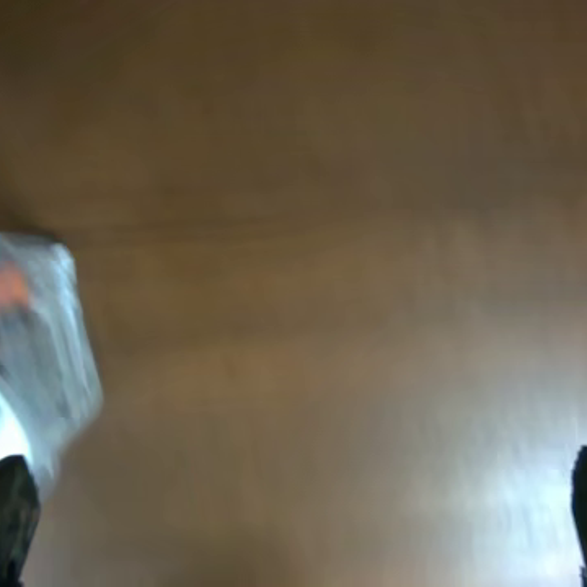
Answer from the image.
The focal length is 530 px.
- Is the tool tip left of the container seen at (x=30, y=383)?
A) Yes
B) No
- B) No
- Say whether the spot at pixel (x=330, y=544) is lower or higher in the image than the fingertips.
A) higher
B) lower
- B) lower
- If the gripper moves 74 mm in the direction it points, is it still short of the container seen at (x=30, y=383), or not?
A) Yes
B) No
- A) Yes
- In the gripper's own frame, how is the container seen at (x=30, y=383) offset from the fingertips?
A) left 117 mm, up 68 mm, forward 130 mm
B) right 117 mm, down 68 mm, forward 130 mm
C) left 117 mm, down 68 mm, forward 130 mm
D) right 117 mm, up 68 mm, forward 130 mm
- C) left 117 mm, down 68 mm, forward 130 mm
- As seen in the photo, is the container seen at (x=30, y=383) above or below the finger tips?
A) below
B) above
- B) above
